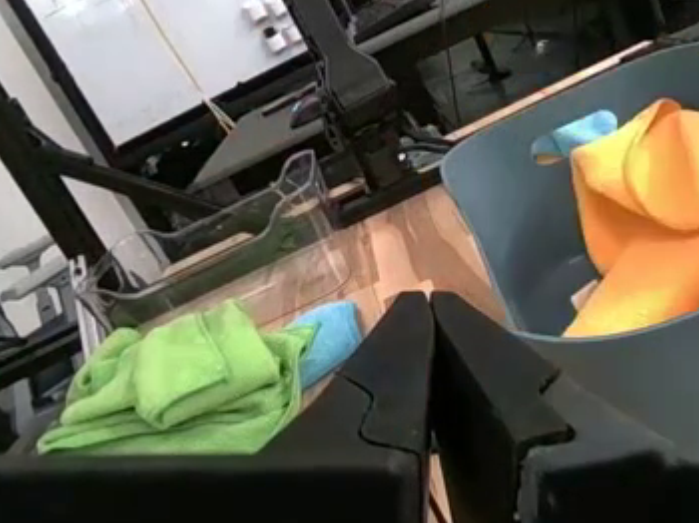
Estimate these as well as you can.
What direction should the gripper shift laterally to get closer to the green towel seen at <182, 390>? Left
From the camera's view, compared with the orange-yellow towel seen at <696, 226>, is the green towel seen at <182, 390> right or left? Left
State whether the sky blue towel seen at <336, 336> appears to the right or left of the fingertips in the image. Left
To move away from the sky blue towel seen at <336, 336>, should the gripper go up or down in the image? Up
Does a 20 cm forward stroke of the gripper leave the fingertips short of the sky blue towel seen at <336, 336>? Reply YES or NO. YES
